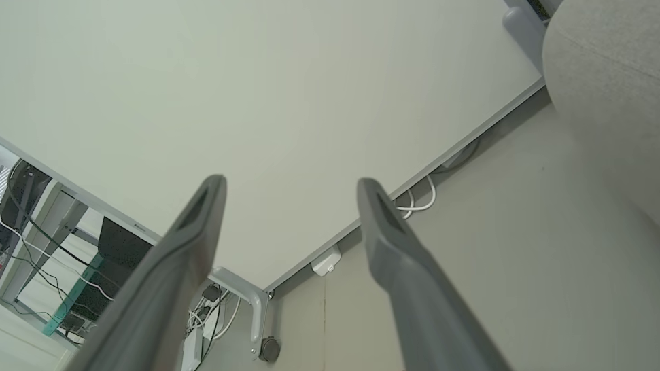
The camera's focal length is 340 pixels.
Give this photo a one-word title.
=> Gripper
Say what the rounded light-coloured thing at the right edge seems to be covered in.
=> Woven fabric
In terms of depth, which comes first from the camera: the point at (601, 98) or the point located at (644, 62)? Tell me briefly.
=> the point located at (644, 62)
What's the range from the camera to the point at (423, 217) (cm)? Tell me briefly.
=> It's 84.4 centimetres away.
In the actual world, the point located at (644, 62) is how far from the point at (269, 291) (cm)? Tell me briefly.
=> 100.8 centimetres
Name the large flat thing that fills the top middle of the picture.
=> A white board or tabletop
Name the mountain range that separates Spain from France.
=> The Pyrenees separate Spain from France.
